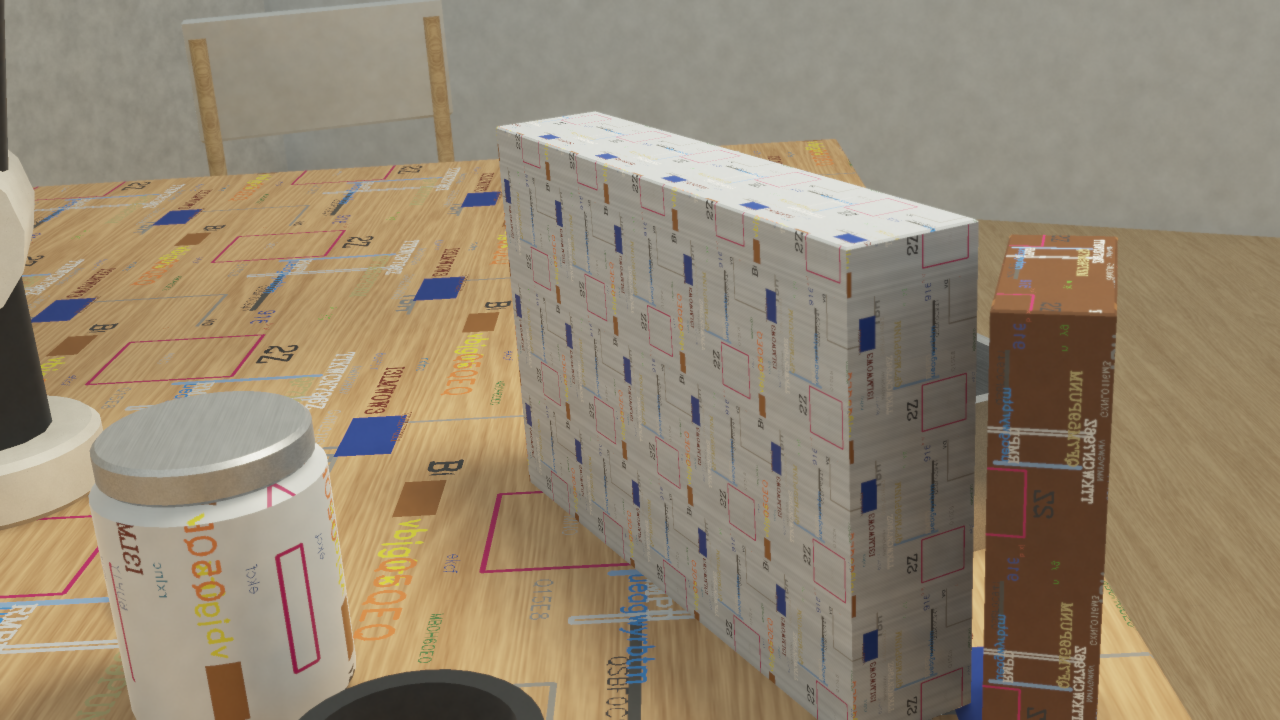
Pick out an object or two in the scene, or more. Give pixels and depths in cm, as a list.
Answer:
- jar [222,558]: 53.2 cm

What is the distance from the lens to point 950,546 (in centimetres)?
53.0

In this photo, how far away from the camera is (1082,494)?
44.8 centimetres

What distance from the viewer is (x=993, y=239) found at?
3.960 metres

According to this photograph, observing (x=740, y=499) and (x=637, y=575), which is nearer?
(x=740, y=499)

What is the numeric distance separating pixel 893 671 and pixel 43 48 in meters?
4.307

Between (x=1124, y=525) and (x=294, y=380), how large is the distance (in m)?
1.729

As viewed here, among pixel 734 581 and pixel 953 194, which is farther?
pixel 953 194

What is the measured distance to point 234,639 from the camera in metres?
0.543

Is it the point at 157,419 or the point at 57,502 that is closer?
the point at 157,419

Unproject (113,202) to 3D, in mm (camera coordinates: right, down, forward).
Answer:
(-538, -161, 1499)

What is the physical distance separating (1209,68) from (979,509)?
3.448 metres

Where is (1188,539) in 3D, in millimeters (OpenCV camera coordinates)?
(854, 279, 2285)

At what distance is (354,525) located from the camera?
0.741 meters

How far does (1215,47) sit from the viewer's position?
3.732 m

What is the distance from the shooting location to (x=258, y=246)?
1.290 meters

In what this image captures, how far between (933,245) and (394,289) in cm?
71.0

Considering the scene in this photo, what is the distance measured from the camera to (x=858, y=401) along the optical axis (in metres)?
0.491
